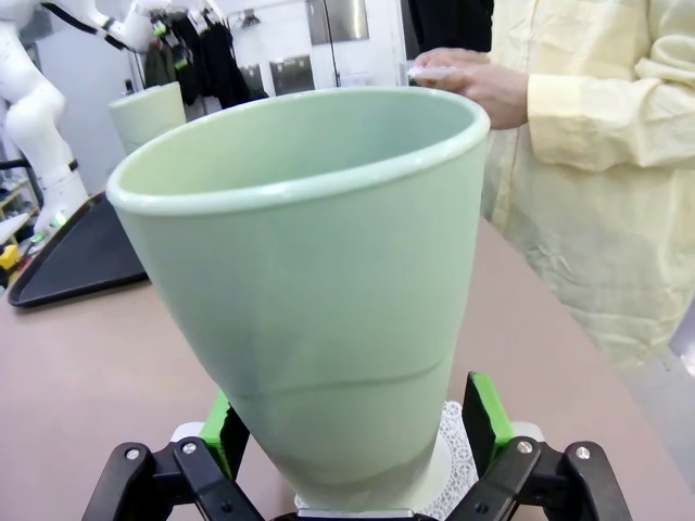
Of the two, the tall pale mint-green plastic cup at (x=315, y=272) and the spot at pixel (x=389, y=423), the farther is the spot at pixel (x=389, y=423).
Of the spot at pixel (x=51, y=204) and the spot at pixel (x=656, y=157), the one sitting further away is the spot at pixel (x=51, y=204).
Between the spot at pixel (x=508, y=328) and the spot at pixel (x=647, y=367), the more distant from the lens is the spot at pixel (x=647, y=367).
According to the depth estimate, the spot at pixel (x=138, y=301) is 32 centimeters from the camera.
